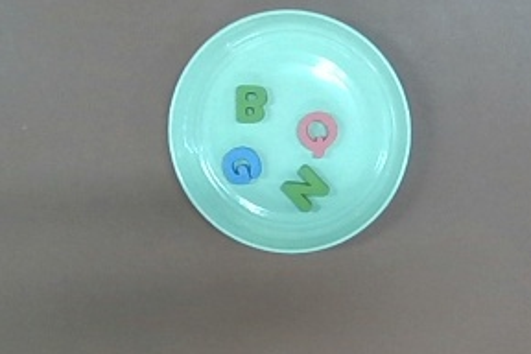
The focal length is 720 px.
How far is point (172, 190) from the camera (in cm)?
61.6
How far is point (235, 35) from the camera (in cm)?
57.7
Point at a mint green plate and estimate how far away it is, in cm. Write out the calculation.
Location: (288, 118)
Edges: (170, 131), (410, 131)
Span in pixels = 410 - 170 = 240 px
Real span ≈ 19.6 cm
Distance from the camera = focal length × real span / span in pixels = 720 × 19.6 / 240 = 58.8 cm
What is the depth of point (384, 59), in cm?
57.2
